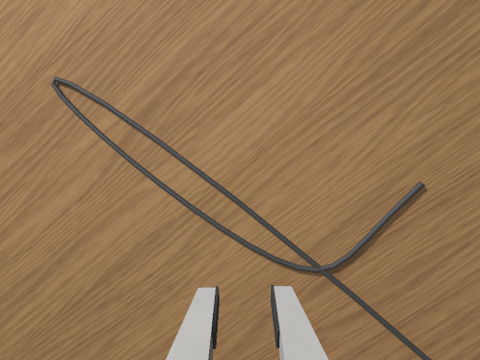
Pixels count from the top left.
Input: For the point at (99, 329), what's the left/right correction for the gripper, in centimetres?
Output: left by 10.0
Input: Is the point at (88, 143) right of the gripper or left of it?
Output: left
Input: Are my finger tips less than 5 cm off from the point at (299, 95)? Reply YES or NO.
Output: NO
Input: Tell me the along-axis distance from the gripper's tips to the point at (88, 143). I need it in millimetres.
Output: 114
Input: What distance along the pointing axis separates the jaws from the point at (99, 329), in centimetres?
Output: 7.0
